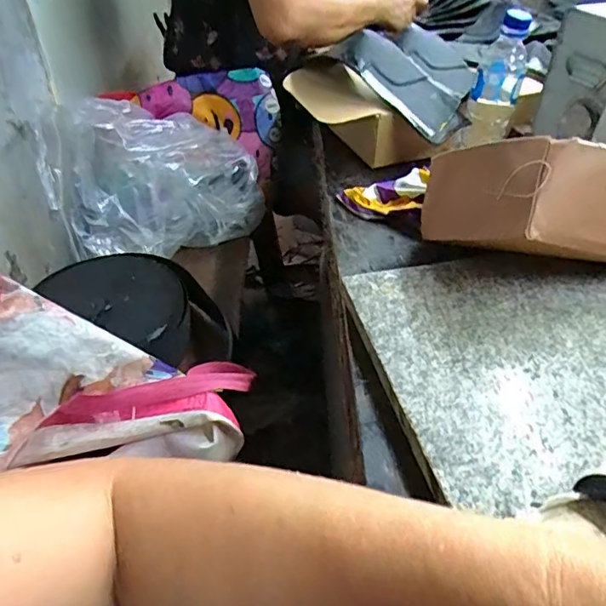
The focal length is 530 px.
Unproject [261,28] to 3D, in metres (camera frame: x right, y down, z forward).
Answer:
(-0.072, -0.479, 0.919)

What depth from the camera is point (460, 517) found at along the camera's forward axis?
22.8 cm

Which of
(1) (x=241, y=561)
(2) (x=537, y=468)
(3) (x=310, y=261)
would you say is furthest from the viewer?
(3) (x=310, y=261)

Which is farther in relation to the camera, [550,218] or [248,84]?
[248,84]

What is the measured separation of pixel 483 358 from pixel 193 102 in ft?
2.60

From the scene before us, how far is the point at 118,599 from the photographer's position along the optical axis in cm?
25.2

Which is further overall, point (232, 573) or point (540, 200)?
point (540, 200)

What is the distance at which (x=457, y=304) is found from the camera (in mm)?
475

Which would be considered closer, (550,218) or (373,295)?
(550,218)

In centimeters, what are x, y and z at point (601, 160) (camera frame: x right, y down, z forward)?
(23.7, -11.3, 41.8)

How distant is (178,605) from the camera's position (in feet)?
0.81

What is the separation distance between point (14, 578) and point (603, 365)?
41.9cm

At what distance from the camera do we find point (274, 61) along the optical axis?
3.375 feet

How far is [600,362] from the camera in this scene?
42.6cm

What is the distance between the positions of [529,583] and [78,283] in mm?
740

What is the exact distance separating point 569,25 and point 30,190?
852 mm

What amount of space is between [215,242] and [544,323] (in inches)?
24.46

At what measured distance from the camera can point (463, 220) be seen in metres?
0.48

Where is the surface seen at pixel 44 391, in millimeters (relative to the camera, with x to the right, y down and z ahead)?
(-283, 97, 578)

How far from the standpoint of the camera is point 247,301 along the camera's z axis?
1634 millimetres

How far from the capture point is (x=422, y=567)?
205mm

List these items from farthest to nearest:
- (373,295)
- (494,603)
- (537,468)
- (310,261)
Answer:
(310,261) > (373,295) > (537,468) > (494,603)

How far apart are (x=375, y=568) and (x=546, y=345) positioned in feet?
0.96
